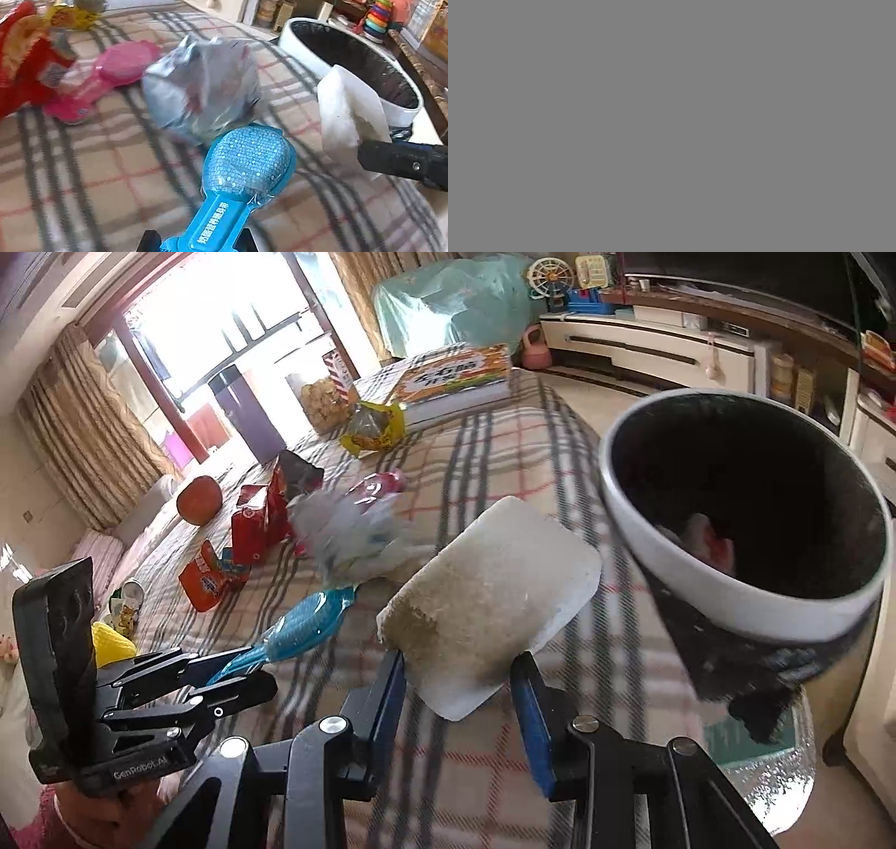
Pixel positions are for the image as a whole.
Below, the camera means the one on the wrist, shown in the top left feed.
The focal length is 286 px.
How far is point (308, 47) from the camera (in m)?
0.362
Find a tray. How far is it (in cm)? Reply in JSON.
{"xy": [347, 112], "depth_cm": 15.5}
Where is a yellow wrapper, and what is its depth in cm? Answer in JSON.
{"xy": [79, 6], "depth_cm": 22.2}
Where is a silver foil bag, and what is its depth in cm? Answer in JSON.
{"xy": [204, 89], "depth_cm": 14.2}
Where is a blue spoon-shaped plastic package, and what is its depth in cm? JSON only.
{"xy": [236, 177], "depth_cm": 12.4}
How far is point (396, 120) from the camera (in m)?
0.240
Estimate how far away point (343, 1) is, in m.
1.039
